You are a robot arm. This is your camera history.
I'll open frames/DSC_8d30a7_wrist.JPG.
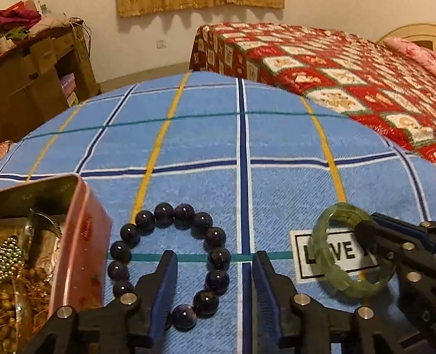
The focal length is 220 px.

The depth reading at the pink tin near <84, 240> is 10.7 centimetres.
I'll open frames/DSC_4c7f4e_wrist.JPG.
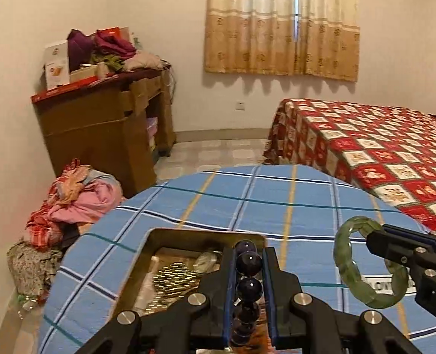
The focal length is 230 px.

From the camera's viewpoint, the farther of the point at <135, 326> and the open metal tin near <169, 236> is the open metal tin near <169, 236>.
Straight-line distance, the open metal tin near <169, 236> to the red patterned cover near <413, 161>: 68.4 centimetres.
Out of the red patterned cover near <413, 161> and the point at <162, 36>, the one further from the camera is the point at <162, 36>.
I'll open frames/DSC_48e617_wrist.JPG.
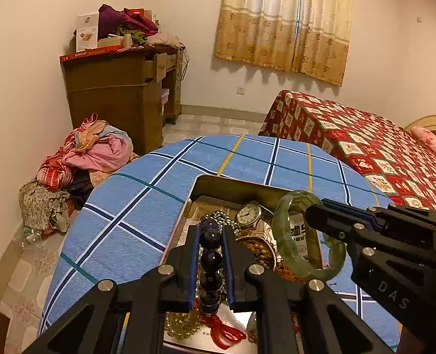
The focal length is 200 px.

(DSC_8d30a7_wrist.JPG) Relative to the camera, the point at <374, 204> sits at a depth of 14.0 centimetres.
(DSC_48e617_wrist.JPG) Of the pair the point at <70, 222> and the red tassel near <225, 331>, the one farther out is the point at <70, 222>.
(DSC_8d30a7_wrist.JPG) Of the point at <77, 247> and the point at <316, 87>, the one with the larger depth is the point at <316, 87>.
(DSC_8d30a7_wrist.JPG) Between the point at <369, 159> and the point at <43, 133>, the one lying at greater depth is the point at <43, 133>.
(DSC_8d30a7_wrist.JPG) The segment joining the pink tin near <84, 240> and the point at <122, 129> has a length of 15.3 centimetres.
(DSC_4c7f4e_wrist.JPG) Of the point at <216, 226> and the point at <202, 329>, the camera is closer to the point at <202, 329>.
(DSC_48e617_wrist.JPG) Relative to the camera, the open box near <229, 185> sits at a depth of 25.3 centimetres.
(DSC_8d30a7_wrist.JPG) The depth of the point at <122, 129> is 22.7 centimetres.
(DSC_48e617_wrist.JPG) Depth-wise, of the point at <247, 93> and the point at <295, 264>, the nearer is the point at <295, 264>.
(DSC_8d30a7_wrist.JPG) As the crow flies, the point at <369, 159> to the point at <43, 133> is 39.6 centimetres.
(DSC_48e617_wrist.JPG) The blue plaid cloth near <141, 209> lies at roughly 23.5 centimetres from the camera.
